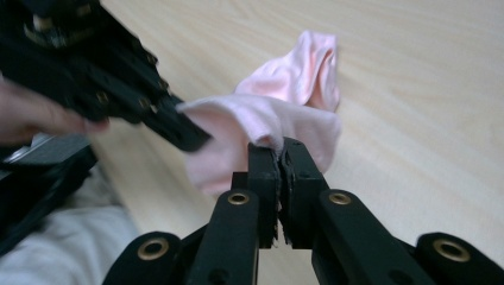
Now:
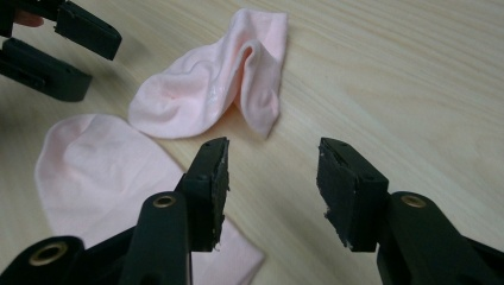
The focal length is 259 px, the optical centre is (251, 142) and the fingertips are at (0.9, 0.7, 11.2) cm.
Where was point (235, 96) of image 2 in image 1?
[315, 85]
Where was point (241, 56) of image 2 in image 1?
[323, 56]
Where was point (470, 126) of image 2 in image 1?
[485, 116]
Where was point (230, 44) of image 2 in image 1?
[305, 53]
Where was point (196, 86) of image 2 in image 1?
[280, 83]
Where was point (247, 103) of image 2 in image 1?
[325, 88]
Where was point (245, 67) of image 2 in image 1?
[325, 64]
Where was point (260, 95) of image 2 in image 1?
[331, 85]
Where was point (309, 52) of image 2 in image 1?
[355, 63]
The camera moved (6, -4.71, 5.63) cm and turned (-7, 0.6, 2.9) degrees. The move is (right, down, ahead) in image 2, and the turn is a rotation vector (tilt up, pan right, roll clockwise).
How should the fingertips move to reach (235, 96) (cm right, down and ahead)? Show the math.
Same point in image 1: (315, 85)
Lens distortion: small
Corrected for the turn = (315, 85) rotated by (7, -0.6, -2.9) degrees = (311, 48)
Disparity in x = 311 - 235 = 76 px
Pixels from centre = 311 - 251 = 60 px
Depth = (focal length * move right - pixels from centre * move ahead) / disparity = (259 * 6 - 60 * 5.63) / 76 = (1554 - 337.8) / 76 = 1216.2 / 76 = 16.0 cm
Right of the camera = (x - centre x) * depth / focal length = (235 - 251) * 16.0 / 259 = -1.0 cm
Down from the camera = (y - centre y) * depth / focal length = (96 - 142) * 16.0 / 259 = -2.8 cm
Offset = (right, down, depth) - fingertips = (-1.0, -2.8, 16.0) - (0.9, 0.7, 11.2) = (-1.9, -3.5, 4.8) cm
Would closing now pinch that exact spot? no
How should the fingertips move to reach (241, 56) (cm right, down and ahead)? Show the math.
Same point in image 1: (323, 56)
Lens distortion: small
Corrected for the turn = (323, 56) rotated by (7, -0.6, -2.9) degrees = (318, 16)
Disparity in x = 318 - 241 = 77 px
Pixels from centre = 318 - 251 = 67 px
Depth = (focal length * move right - pixels from centre * move ahead) / disparity = (259 * 6 - 67 * 5.63) / 77 = (1554 - 377.21) / 77 = 1176.79 / 77 = 15.3 cm
Right of the camera = (x - centre x) * depth / focal length = (241 - 251) * 15.3 / 259 = -0.6 cm
Down from the camera = (y - centre y) * depth / focal length = (56 - 142) * 15.3 / 259 = -5.1 cm
Offset = (right, down, depth) - fingertips = (-0.6, -5.1, 15.3) - (0.9, 0.7, 11.2) = (-1.5, -5.8, 4.1) cm
Would closing now pinch that exact spot? no
